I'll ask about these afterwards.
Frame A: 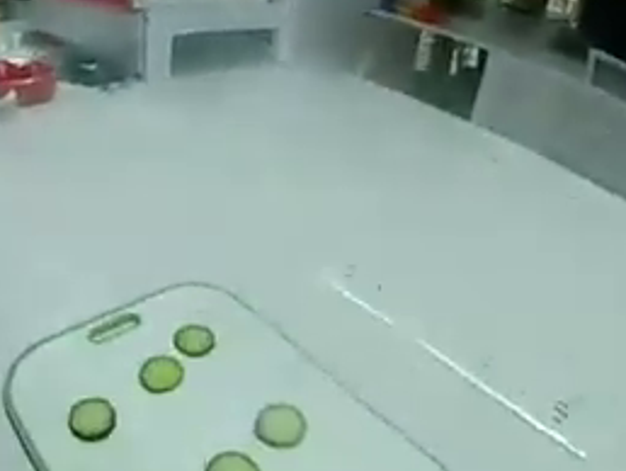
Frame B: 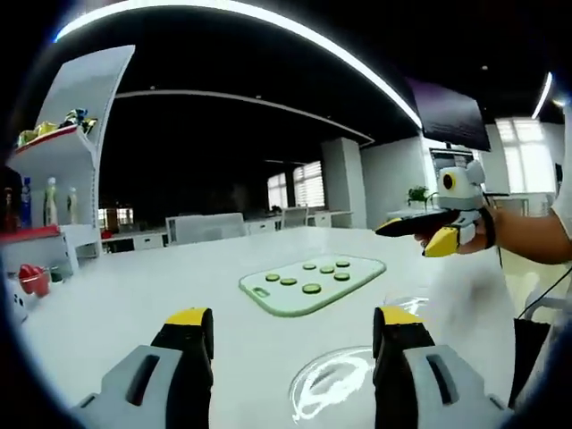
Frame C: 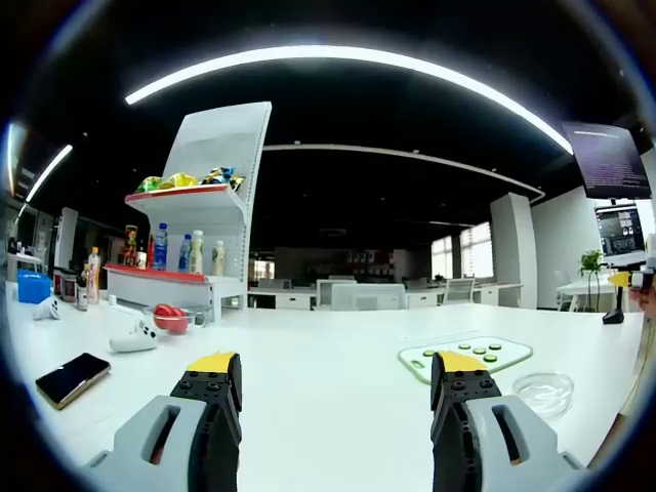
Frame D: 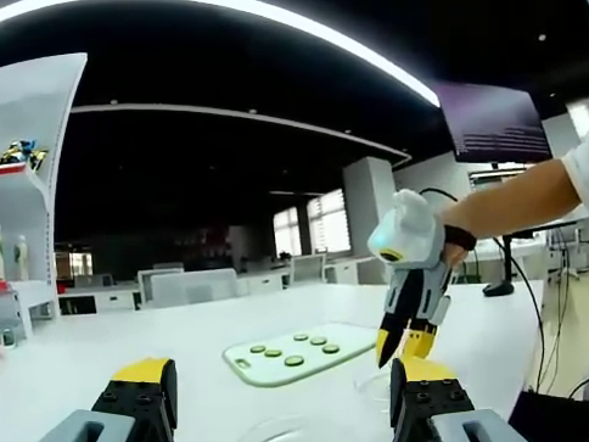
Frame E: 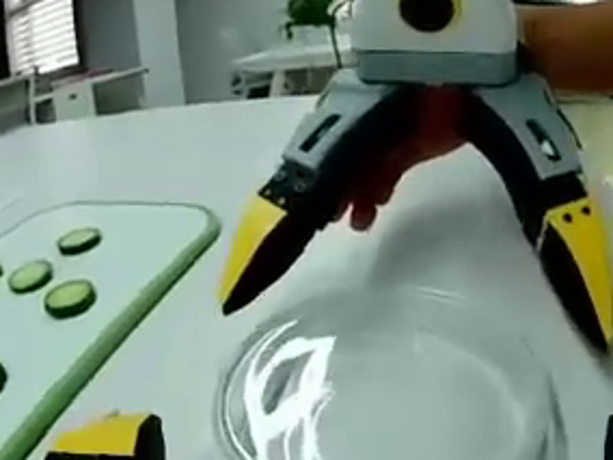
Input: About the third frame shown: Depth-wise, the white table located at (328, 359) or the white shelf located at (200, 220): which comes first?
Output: the white table
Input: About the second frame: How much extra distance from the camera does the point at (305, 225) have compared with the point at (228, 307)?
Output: roughly 105.8 inches
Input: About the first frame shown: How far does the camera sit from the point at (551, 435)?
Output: roughly 13.1 inches
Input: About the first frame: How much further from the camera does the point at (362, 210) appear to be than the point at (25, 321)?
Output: roughly 8.9 inches
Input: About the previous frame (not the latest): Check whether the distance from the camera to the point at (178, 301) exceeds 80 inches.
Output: no
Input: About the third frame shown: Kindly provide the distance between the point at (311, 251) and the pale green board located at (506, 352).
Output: roughly 173.8 inches
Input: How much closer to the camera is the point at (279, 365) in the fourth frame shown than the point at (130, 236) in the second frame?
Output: 52.5 inches
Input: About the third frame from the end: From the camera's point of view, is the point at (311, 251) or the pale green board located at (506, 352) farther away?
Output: the point at (311, 251)
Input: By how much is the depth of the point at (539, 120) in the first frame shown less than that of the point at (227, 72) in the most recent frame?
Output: 156.8 inches
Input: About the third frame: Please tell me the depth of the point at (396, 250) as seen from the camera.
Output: roughly 192.3 inches
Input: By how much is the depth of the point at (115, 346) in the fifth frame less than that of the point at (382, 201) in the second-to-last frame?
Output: 175.3 inches
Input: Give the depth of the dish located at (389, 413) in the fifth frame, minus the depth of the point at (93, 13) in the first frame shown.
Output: -31.2 inches
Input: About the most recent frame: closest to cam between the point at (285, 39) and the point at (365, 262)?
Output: the point at (365, 262)
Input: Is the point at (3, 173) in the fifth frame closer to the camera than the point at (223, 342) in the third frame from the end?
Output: no
